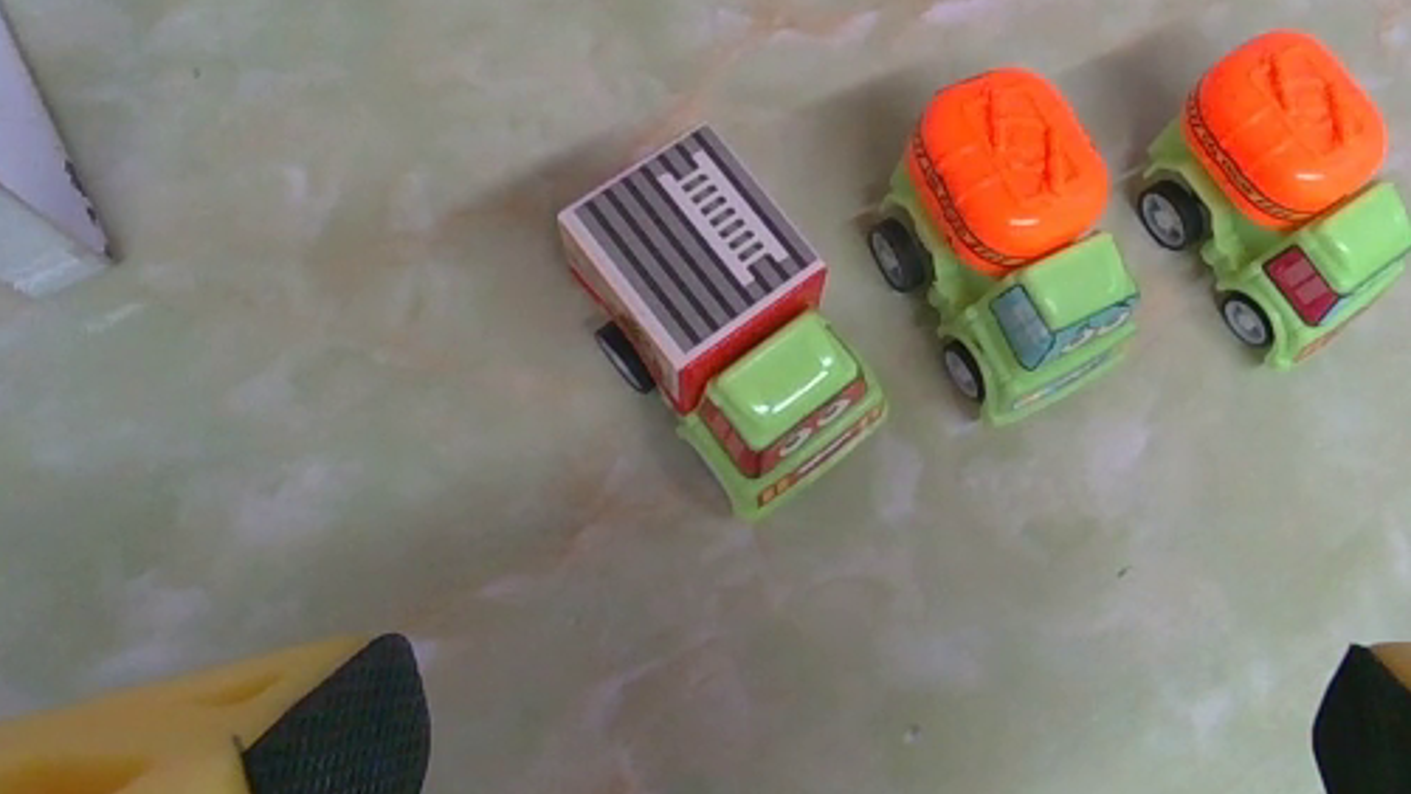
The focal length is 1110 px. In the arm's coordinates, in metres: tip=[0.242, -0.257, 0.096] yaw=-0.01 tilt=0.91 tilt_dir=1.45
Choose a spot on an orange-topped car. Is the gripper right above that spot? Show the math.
Orange-topped car: at (1263, 175)
Where the gripper would land: (805, 672)
Offset right in the image ~ 0.068 m
Offset up in the image ~ 0.075 m
Image right, in the arm's axes = (cos(yaw), sin(yaw)) = (cos(-0.01), sin(-0.01)) = (1.000, -0.010)
Image up, in the arm's axes = (-sin(yaw), cos(yaw)) = (0.010, 1.000)
Move = offset right * image right + offset up * image up = 0.068 * (1.000, -0.010) + 0.075 * (0.010, 1.000) = (0.069, 0.074) m
New position = tip + move = (0.242, -0.257) + (0.069, 0.074) = (0.311, -0.183) m
Distance to move = sqrt(0.069**2 + 0.074**2) = 0.101 m
Lined up (within 0.02 m)? 0.101 >= 0.02, so no
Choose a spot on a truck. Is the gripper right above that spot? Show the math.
Truck: at (705, 280)
Where the gripper would land: (805, 672)
Offset right in the image ~ -0.017 m
Offset up in the image ~ 0.049 m
Image right, in the arm's axes = (cos(yaw), sin(yaw)) = (cos(-0.01), sin(-0.01)) = (1.000, -0.010)
Image up, in the arm's axes = (-sin(yaw), cos(yaw)) = (0.010, 1.000)
Move = offset right * image right + offset up * image up = -0.017 * (1.000, -0.010) + 0.049 * (0.010, 1.000) = (-0.017, 0.049) m
New position = tip + move = (0.242, -0.257) + (-0.017, 0.049) = (0.225, -0.208) m
Distance to move = sqrt((-0.017)**2 + 0.049**2) = 0.052 m
Lined up (within 0.02 m)? 0.052 >= 0.02, so no
